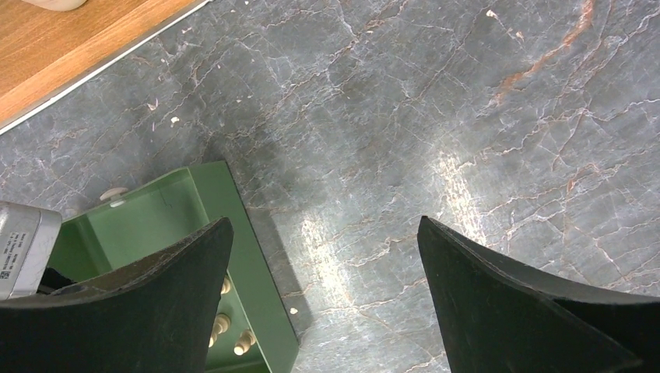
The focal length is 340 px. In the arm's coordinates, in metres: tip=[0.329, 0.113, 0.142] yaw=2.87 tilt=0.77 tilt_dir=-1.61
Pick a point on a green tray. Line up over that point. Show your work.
Green tray: at (110, 236)
Going straight down, the gripper lands at: (360, 185)
Gap right in the image ~ -0.250 m
Gap up in the image ~ -0.056 m
Image right, in the arm's axes = (cos(yaw), sin(yaw)) = (cos(2.87), sin(2.87)) = (-0.963, 0.268)
Image up, in the arm's axes = (-sin(yaw), cos(yaw)) = (-0.268, -0.963)
Move = gap right * image right + gap up * image up = -0.250 * (-0.963, 0.268) + (-0.056) * (-0.268, -0.963) = (0.256, -0.013) m
Target = tip + move = (0.329, 0.113) + (0.256, -0.013) = (0.585, 0.100) m
Distance to move = sqrt(0.256**2 + (-0.013)**2) = 0.256 m
Lined up to begin with (within 0.02 m)? 0.256 >= 0.02, so no
